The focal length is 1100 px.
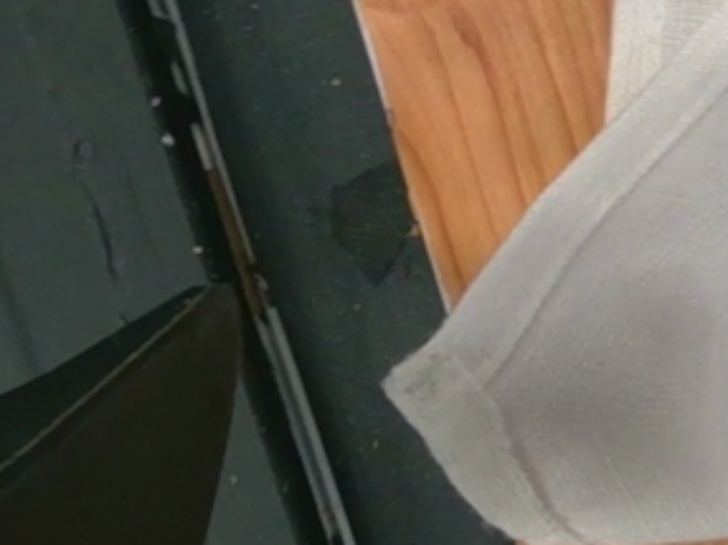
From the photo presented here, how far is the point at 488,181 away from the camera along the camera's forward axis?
18.5 cm

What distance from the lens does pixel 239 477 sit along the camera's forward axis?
8.43 inches

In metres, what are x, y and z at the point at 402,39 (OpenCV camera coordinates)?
(0.007, -0.039, 0.182)

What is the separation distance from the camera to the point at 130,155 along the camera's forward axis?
0.20m

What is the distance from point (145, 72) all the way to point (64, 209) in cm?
3.0

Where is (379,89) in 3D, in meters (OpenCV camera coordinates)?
(0.003, -0.031, 0.186)

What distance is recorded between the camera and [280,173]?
202 mm

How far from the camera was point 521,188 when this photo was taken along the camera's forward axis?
18.4 centimetres

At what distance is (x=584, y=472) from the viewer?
6.16 inches

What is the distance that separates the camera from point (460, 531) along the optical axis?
20.9cm

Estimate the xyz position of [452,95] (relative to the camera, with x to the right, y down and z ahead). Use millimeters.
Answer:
(15, -30, 182)

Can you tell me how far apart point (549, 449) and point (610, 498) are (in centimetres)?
1.7

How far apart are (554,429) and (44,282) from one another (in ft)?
0.35

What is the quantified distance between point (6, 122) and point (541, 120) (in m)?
0.10

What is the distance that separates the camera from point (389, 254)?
199 mm

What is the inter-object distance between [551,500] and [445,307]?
0.157 ft

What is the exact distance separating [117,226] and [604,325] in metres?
0.09

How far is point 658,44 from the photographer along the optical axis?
169mm
